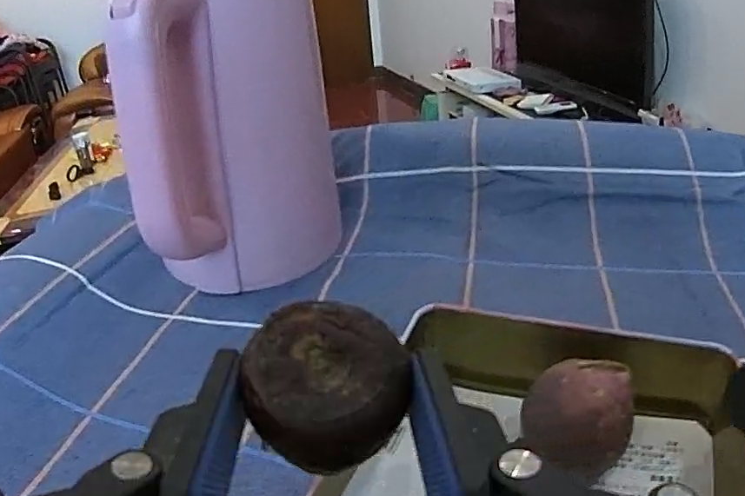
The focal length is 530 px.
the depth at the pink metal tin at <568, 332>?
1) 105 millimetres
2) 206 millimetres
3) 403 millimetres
2) 206 millimetres
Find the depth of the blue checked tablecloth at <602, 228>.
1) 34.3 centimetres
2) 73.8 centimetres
1) 34.3 centimetres
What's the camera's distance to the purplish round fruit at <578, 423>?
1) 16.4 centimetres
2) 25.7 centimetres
1) 16.4 centimetres
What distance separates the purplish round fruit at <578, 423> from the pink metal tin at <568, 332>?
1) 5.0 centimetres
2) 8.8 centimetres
1) 5.0 centimetres
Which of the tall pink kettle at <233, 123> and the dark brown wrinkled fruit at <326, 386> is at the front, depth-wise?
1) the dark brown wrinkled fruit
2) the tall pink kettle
1) the dark brown wrinkled fruit
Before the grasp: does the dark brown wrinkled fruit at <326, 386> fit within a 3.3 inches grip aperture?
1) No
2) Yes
2) Yes
